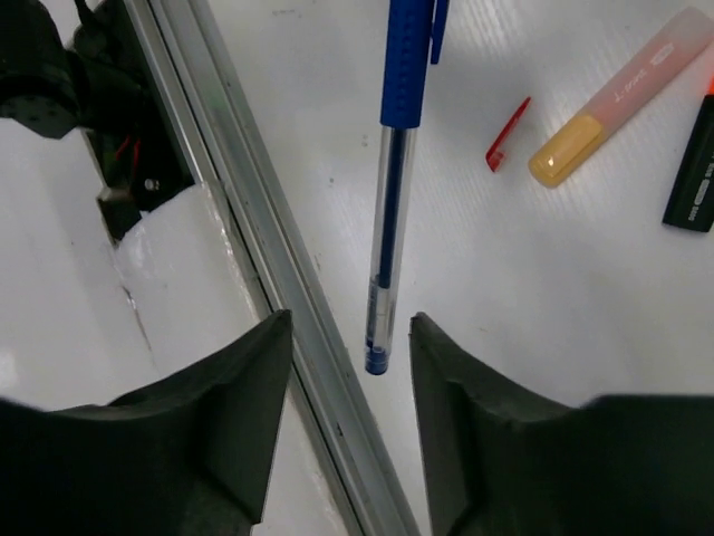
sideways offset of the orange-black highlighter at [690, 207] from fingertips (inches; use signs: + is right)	+7
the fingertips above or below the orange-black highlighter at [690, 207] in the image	below
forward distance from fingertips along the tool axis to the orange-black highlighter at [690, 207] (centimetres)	10
